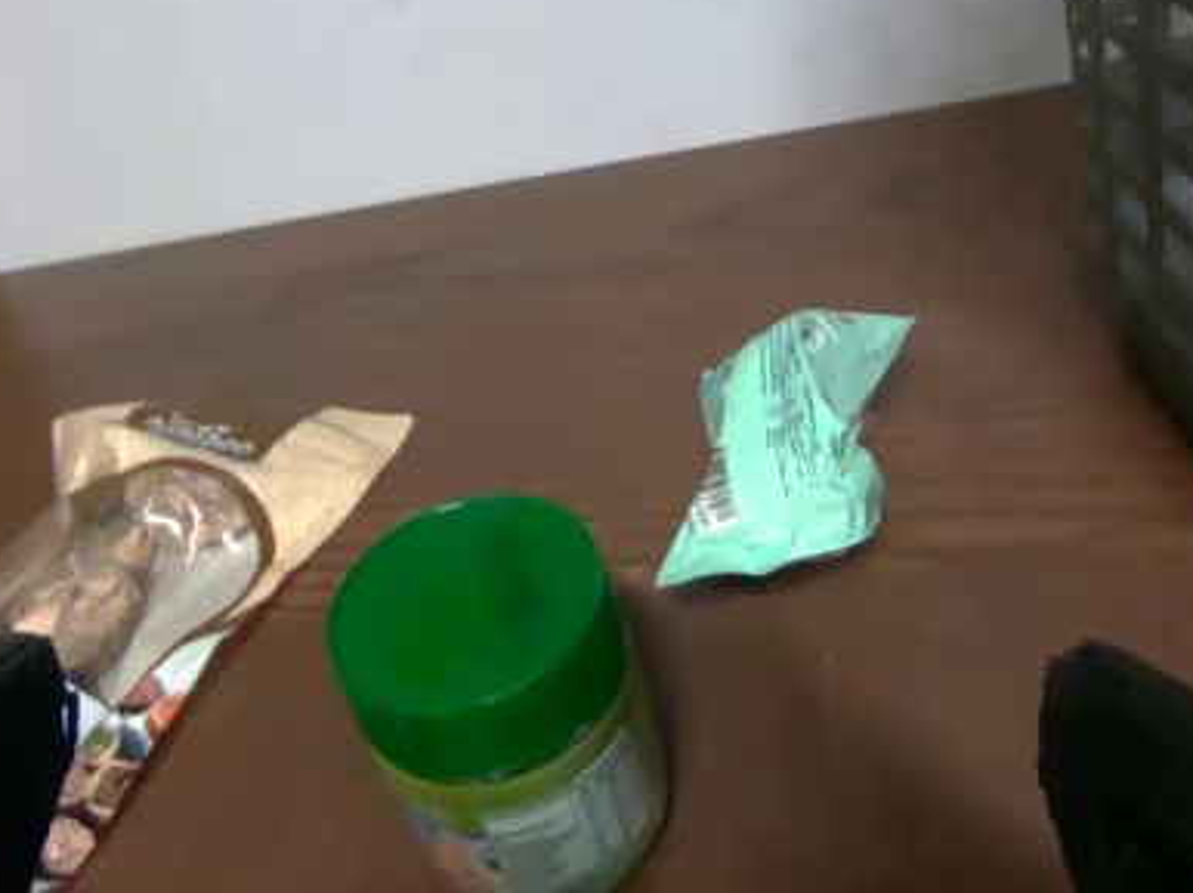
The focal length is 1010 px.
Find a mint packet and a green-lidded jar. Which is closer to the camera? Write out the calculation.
Mint packet: at (786, 495), depth ≈ 29.3 cm
Green-lidded jar: at (486, 662), depth ≈ 21.2 cm
Depths: 21.2 < 29.3
Answer: green-lidded jar
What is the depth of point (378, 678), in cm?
21.6
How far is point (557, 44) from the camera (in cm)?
59.2
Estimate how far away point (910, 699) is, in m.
0.271
